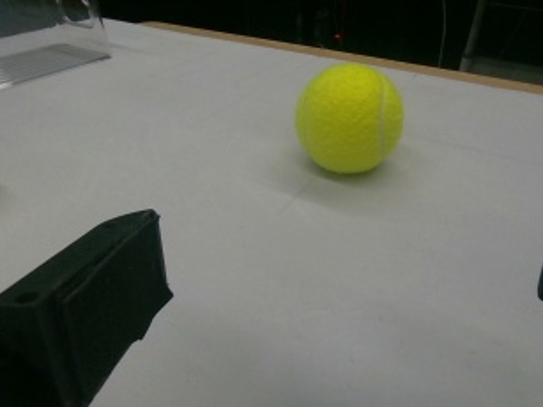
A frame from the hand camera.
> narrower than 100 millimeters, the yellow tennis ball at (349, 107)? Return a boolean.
True
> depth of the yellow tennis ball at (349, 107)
Roughly 21.1 centimeters
